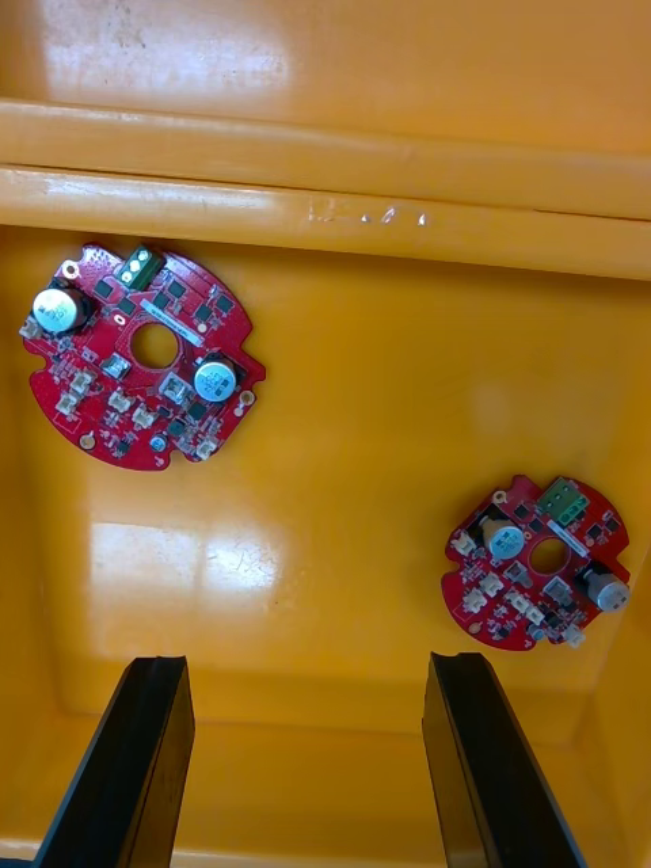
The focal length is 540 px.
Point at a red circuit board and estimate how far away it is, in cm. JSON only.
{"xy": [597, 529], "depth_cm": 24.8}
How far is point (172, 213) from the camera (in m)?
0.143
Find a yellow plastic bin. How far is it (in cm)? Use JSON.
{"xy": [532, 191], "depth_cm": 13.9}
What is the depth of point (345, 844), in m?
0.258
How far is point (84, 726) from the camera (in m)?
0.297
